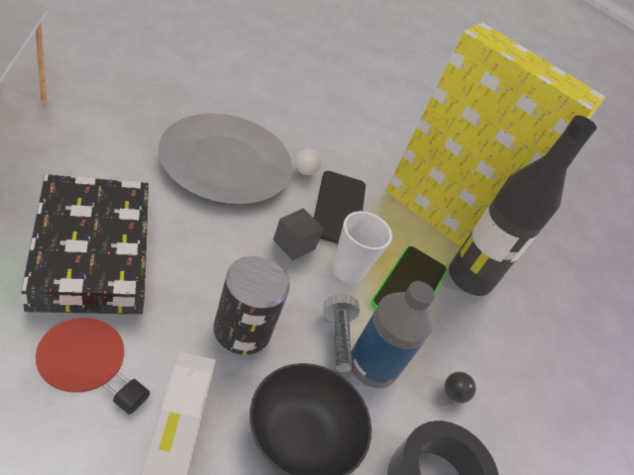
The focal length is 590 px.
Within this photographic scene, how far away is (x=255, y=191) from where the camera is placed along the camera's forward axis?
35.77 inches

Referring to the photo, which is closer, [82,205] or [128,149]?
[82,205]

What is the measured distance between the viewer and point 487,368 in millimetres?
816

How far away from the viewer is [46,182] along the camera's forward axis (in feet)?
2.514

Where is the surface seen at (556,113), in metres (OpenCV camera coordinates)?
(0.308, -0.160, 0.772)

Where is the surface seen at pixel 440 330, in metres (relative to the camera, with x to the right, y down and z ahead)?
(0.173, 0.130, 0.839)

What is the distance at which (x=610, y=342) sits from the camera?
35.99 inches

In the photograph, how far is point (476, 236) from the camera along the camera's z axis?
2.799 ft

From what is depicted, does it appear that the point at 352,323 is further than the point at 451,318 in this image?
No

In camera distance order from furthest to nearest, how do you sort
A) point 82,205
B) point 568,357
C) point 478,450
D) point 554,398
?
point 568,357, point 554,398, point 82,205, point 478,450

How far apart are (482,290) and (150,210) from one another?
19.82 inches

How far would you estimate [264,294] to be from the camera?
2.160 feet

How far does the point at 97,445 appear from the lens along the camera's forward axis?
0.609m

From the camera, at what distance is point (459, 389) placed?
739 millimetres

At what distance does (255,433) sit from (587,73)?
1364 mm

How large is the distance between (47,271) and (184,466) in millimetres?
294

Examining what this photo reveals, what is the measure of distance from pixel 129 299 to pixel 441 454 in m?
0.412
